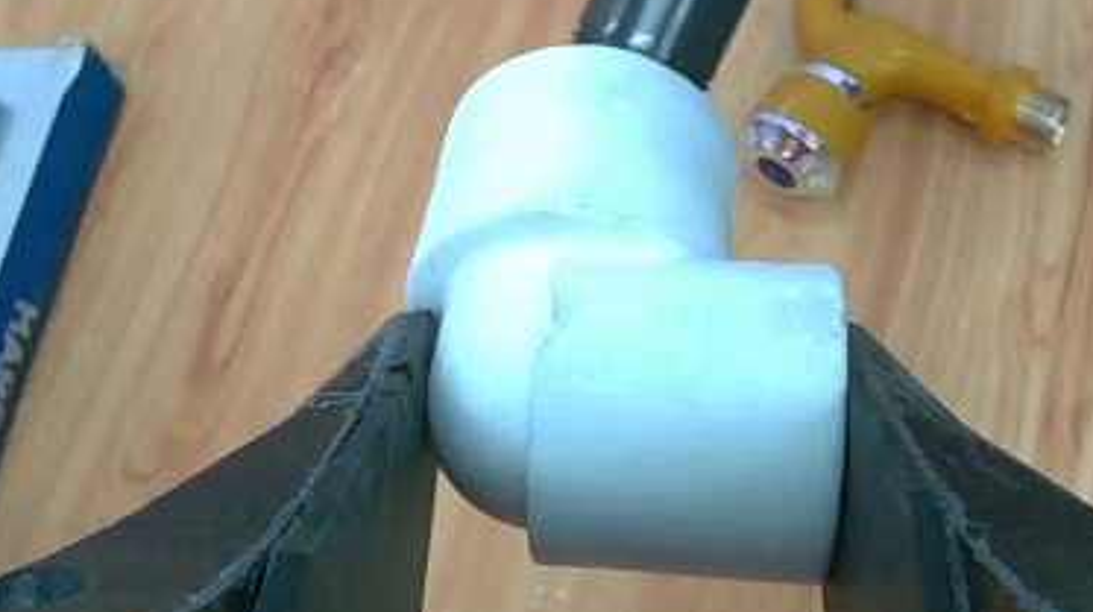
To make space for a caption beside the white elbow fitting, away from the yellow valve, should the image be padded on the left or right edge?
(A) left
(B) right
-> A
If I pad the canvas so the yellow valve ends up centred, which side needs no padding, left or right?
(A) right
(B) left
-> B
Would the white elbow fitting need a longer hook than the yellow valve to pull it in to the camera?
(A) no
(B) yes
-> A
